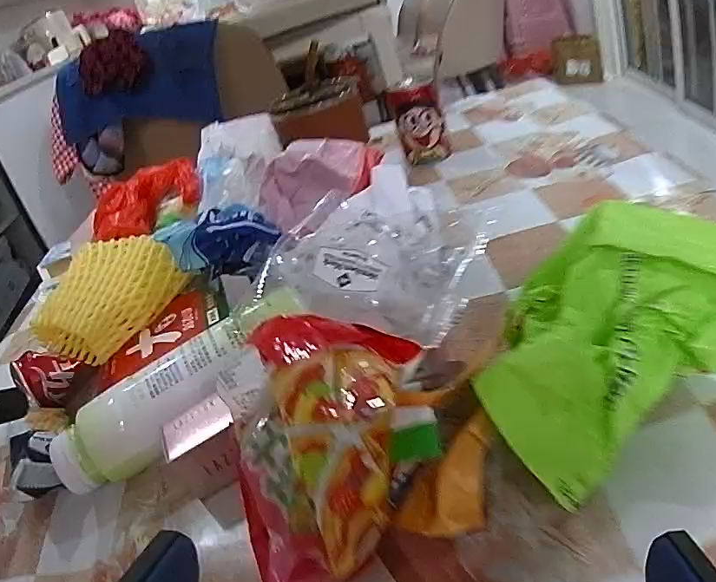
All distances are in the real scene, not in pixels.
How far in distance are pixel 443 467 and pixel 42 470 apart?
252mm

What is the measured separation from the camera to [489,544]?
19.4 cm

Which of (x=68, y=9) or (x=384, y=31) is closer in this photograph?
(x=384, y=31)

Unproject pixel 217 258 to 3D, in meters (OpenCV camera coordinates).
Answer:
(-0.104, -0.026, 0.388)

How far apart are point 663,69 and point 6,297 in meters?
2.756

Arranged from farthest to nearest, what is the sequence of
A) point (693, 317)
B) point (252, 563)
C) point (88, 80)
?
1. point (88, 80)
2. point (252, 563)
3. point (693, 317)

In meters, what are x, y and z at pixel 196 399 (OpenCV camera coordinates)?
(-0.089, 0.056, 0.279)

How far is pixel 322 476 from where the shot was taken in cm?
15.0

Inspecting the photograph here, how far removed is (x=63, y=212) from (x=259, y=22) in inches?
43.79

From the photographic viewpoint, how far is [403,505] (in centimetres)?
21.0

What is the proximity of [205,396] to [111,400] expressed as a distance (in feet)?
0.192

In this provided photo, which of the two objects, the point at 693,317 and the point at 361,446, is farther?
the point at 693,317

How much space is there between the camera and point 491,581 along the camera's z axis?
0.180 meters

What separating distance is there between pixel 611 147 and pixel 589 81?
245.6 cm

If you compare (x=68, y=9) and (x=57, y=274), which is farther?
(x=68, y=9)

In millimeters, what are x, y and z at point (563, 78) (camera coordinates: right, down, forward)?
(1035, -1165, 2528)

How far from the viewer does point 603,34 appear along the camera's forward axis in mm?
2400

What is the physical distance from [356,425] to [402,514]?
7.2 cm

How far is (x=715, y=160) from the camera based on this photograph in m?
1.522

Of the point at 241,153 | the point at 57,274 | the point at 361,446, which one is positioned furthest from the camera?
the point at 57,274

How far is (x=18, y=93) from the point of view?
1648mm

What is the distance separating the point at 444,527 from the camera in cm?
19.7

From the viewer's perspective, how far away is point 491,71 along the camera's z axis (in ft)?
5.626
